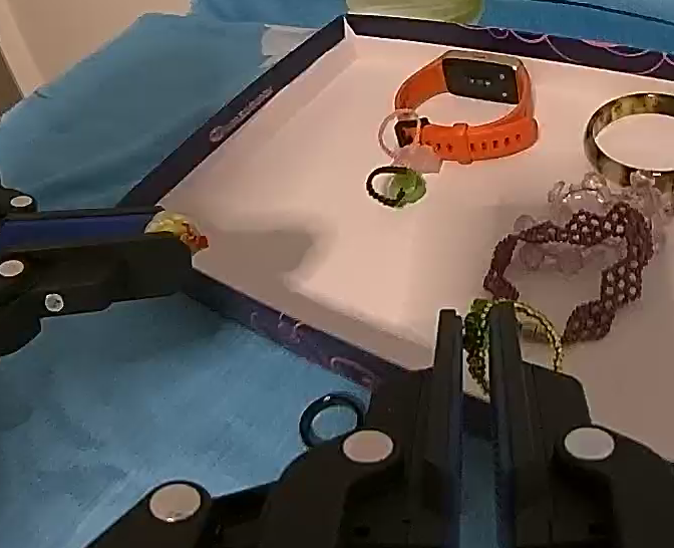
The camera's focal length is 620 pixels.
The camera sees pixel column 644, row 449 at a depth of 0.075 m.
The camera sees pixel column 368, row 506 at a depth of 0.079 m.
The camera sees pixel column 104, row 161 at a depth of 0.352 m.
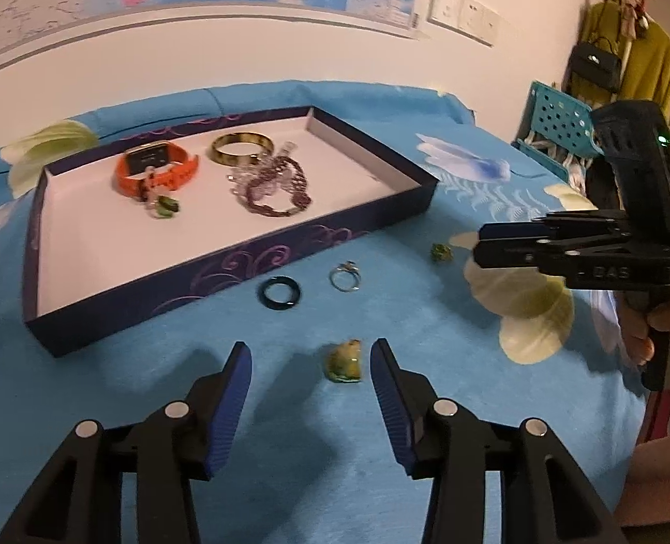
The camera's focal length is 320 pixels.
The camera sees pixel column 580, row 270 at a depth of 0.130 m.
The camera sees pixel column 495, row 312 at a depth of 0.196 m.
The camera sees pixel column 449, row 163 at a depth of 0.353 m.
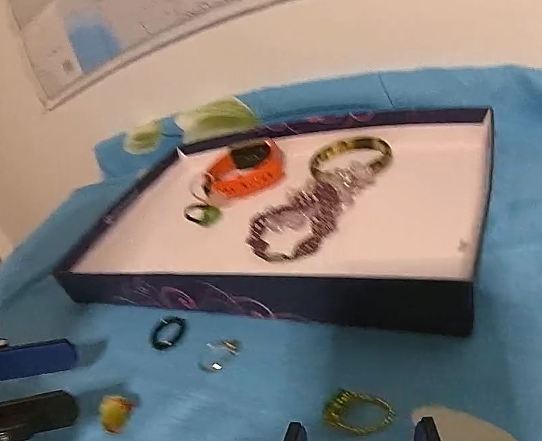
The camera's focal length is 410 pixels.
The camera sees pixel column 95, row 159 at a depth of 0.681 m.
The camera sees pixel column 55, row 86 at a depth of 0.617 m.
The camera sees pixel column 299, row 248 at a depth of 0.237 m.
